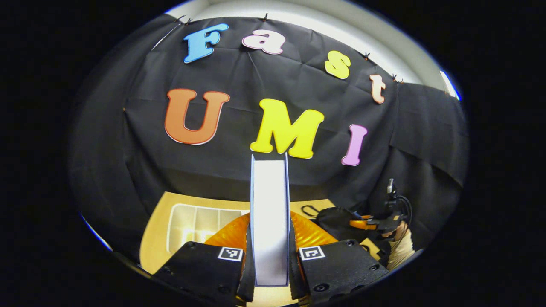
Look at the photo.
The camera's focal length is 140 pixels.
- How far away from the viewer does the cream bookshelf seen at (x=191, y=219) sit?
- About 0.385 meters from the camera.
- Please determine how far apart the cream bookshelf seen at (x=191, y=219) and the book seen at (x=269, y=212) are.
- Roughly 0.448 meters.
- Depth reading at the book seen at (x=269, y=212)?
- Looks like 0.112 meters.
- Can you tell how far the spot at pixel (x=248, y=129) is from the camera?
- Close to 0.623 meters.
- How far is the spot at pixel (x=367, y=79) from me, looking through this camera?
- Estimated at 0.614 meters.
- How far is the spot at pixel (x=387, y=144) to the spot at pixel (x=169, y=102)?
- About 1.442 meters apart.
